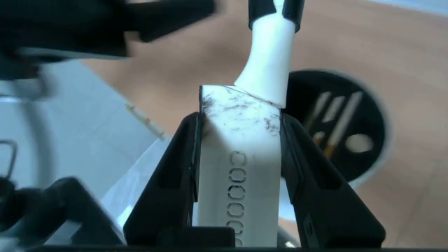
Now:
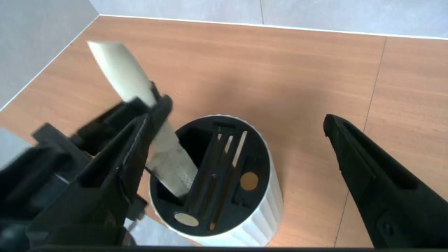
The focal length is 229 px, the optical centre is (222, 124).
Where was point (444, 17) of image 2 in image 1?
out of view
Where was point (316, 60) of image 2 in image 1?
[417, 38]
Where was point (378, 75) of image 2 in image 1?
out of view
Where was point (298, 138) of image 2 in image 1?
hidden
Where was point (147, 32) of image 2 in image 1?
out of view
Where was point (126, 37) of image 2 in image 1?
out of view
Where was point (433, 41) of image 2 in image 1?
out of view
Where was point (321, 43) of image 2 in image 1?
[427, 19]
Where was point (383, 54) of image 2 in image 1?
out of view
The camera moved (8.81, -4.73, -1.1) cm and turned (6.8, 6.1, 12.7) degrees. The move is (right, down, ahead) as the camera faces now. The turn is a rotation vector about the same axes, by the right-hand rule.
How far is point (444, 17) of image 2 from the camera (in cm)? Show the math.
Match in image 1: out of view, so can't triangulate
Depth ≈ 45.5 cm
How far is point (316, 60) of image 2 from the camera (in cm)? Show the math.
Match in image 1: (417, 38)
Lens distortion: small
Without the rotation = (417, 38) rotated by (-6.8, -6.1, -12.7) degrees = (354, 40)
Shift in x = 354 − 316 = 38 px
Pixels from centre = 354 − 222 = 132 px
Depth = (focal length × move right − pixels from centre × move ahead) ÷ shift = (229 × 8.81 − 132 × (-1.1)) ÷ 38 = (2017.49 − (-145.2)) ÷ 38 = 2162.69 ÷ 38 = 56.9 cm
